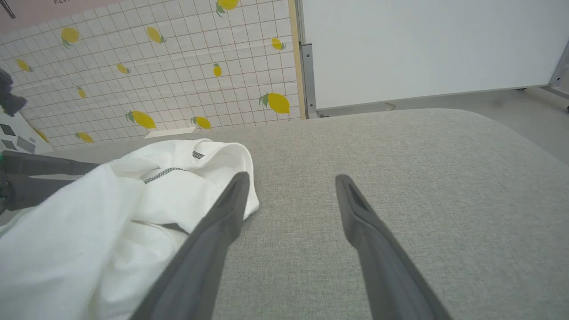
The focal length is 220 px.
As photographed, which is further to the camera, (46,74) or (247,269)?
(46,74)

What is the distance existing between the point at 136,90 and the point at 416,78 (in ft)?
3.904

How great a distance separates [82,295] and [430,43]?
46.73 inches

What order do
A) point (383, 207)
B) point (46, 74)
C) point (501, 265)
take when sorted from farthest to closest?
point (46, 74), point (383, 207), point (501, 265)

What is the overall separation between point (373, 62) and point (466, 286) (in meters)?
0.976

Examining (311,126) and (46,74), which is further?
(46,74)

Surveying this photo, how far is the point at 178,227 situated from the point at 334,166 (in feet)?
0.572

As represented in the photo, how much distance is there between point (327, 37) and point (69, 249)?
0.986m

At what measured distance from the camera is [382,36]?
877mm

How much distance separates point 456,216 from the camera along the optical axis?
184mm

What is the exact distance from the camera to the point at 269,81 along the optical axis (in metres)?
0.826

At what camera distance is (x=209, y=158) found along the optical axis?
0.803 feet

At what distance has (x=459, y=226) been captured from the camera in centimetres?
17.7

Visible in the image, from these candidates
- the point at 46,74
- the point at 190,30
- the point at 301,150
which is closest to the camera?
the point at 301,150

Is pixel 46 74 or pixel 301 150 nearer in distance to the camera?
pixel 301 150

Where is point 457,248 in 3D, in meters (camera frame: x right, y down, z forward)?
(0.130, 0.067, 0.162)

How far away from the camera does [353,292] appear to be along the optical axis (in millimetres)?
149

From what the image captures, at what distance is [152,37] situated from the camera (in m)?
0.746

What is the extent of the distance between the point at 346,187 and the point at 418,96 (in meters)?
1.145

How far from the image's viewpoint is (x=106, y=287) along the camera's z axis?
13.7cm

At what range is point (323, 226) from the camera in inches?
7.64

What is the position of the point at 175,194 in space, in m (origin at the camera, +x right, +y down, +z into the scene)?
(-0.102, 0.033, 0.204)

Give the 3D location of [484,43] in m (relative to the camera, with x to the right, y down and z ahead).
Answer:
(0.830, -0.482, 0.874)
